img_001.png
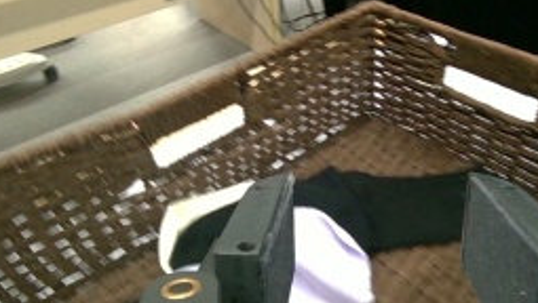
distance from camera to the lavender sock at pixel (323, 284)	29.4 cm
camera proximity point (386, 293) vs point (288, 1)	point (386, 293)
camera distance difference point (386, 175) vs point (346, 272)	9.5 cm
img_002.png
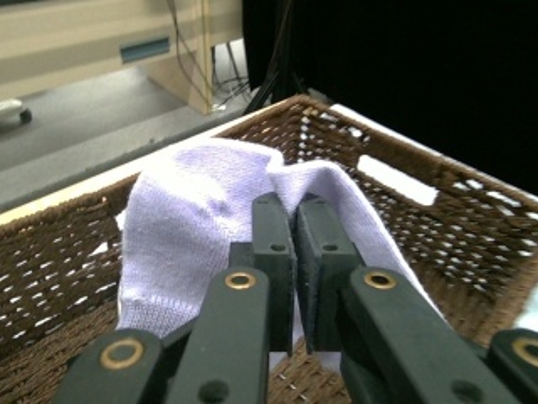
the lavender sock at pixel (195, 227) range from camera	11.5 cm
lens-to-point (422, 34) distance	115.6 cm
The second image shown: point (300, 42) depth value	152.3 cm
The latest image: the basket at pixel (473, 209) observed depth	31.5 cm
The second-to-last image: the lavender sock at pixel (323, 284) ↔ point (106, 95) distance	170.6 cm
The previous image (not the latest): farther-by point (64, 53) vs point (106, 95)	32.0 cm
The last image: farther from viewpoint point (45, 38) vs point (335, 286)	point (45, 38)
